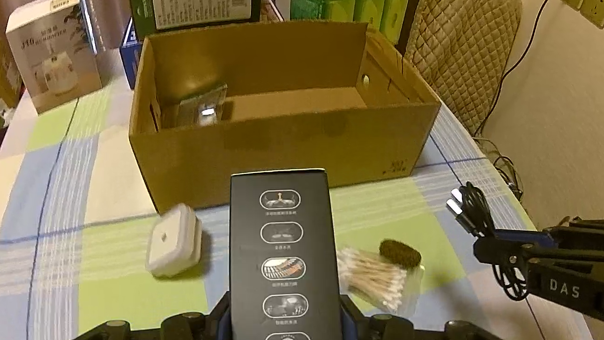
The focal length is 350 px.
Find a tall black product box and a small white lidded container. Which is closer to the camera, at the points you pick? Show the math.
Tall black product box: at (283, 266), depth ≈ 12.8 cm
Small white lidded container: at (172, 244), depth ≈ 32.2 cm
Depths: 12.8 < 32.2
Closer: tall black product box
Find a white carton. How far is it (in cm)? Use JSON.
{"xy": [52, 50], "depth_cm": 41.4}
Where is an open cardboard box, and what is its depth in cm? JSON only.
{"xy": [279, 144], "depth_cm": 34.6}
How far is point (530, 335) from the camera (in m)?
0.327
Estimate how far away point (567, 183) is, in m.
0.733
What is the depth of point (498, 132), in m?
0.962
